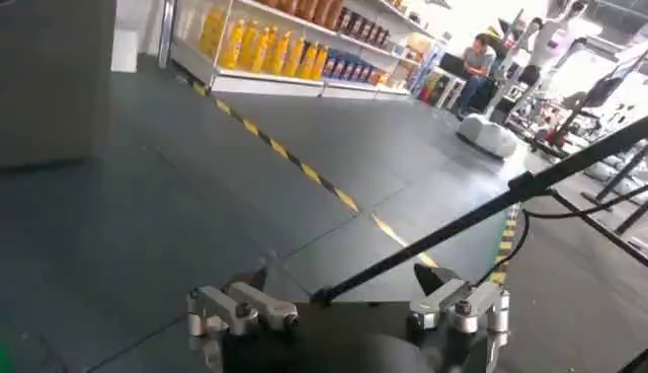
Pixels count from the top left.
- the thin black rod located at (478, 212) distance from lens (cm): 48.6
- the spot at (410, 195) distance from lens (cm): 139.7
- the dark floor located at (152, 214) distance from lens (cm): 71.1
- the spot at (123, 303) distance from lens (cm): 52.1
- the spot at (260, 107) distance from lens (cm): 156.4
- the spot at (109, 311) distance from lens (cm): 50.2
